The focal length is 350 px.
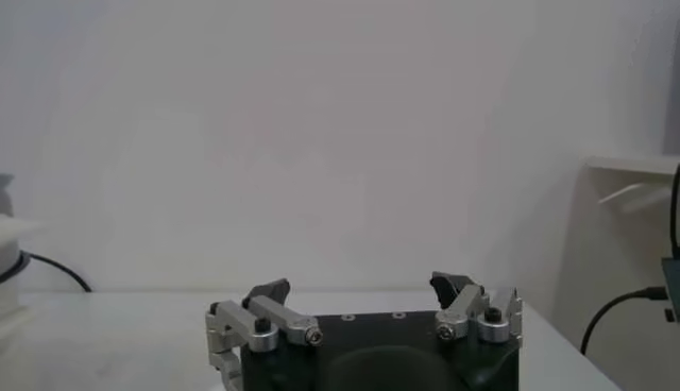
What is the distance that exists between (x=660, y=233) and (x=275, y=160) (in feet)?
1.829

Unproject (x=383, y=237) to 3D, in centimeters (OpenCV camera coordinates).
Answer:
(6.6, 5.8, 58.1)

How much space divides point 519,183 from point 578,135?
0.379 feet

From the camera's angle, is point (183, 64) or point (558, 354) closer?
point (558, 354)

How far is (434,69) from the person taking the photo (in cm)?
53.1

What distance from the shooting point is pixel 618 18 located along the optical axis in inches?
20.22

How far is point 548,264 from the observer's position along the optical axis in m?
0.582

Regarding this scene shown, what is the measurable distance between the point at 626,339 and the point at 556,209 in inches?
8.56

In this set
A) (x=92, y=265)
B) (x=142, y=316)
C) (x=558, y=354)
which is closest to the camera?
(x=558, y=354)

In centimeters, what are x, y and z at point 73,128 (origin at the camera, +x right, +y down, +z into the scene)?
(-43.0, -11.9, 55.3)

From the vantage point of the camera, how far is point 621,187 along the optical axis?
50.5cm

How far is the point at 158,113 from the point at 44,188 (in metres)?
0.236

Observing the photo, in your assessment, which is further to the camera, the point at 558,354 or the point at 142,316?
the point at 142,316

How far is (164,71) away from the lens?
0.536 metres

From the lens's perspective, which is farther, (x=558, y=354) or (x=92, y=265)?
(x=92, y=265)

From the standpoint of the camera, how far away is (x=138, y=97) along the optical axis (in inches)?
21.39

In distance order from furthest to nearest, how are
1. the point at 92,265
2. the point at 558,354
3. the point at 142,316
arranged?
1. the point at 92,265
2. the point at 142,316
3. the point at 558,354

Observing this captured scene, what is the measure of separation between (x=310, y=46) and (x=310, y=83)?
2.13 inches

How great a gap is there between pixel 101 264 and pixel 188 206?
188mm

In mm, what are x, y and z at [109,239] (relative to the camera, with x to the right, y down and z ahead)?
(-394, 63, 586)

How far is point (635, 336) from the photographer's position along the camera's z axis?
1.702 feet

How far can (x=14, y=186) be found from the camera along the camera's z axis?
0.571 m

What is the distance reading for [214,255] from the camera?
23.29 inches
